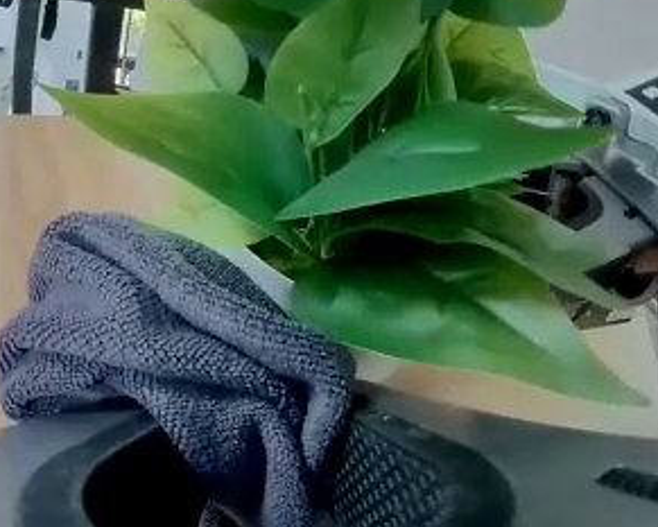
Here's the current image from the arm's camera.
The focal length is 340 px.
I'm checking: the spot at (182,301) further than 10 cm from the camera? -> no
Who's closer to the camera, the spot at (118,75) or the spot at (100,21)? -> spot at (100,21)
Measure the straight-line distance from the spot at (118,80) to the spot at (182,301). In centimeters, please. Digits only. -> 68.7
Is the spot at (118,80) more distant from the camera than 29 cm? -> yes
Please estimate how far the spot at (118,75) lies from the spot at (100,21). In centimeters, please. Digits only. -> 11.6
